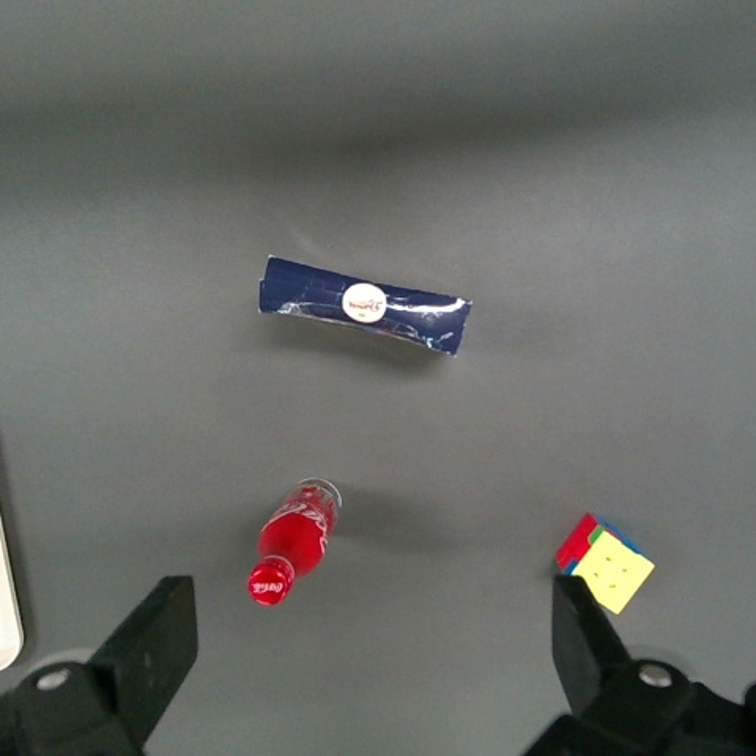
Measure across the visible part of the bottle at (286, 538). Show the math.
Actual span ~ 5.2 cm
Edges: (263, 527), (322, 557)
Span in the image = sqrt((322 - 263)**2 + (557 - 527)**2) = 66 px
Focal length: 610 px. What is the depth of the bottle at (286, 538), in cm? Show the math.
Depth = focal length * actual span / span in the image = 610 * 5.2 / 66 = 48.1 cm
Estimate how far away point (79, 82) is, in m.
0.558
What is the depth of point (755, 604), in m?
0.592
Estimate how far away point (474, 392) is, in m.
0.578
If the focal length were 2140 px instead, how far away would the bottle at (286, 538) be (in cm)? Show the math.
Depth = focal length * actual span / span in the image = 2140 * 5.2 / 66 = 168.6 cm
